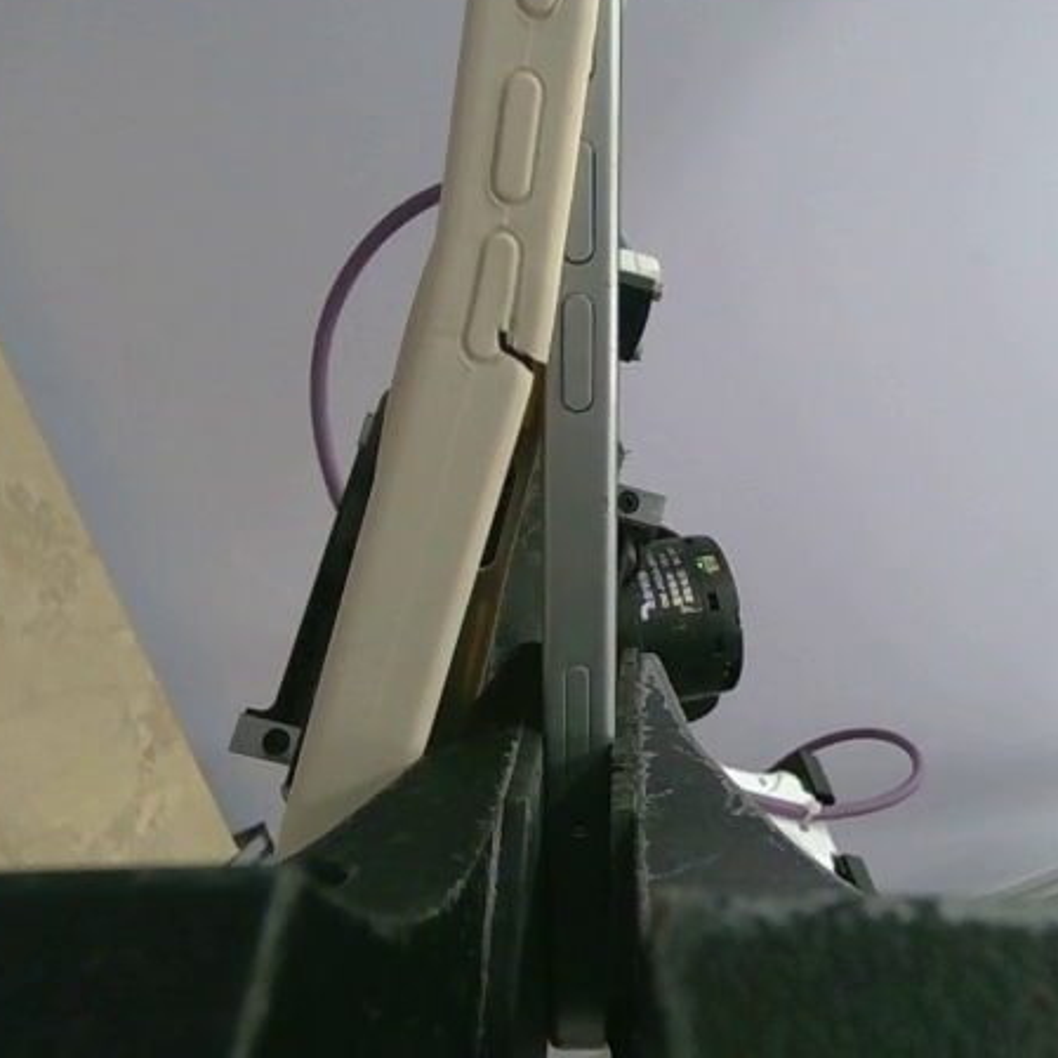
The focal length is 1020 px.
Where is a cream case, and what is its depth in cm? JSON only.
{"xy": [453, 470], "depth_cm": 9.6}
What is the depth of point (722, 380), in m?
0.805
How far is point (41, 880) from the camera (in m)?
0.034
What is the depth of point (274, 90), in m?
0.774
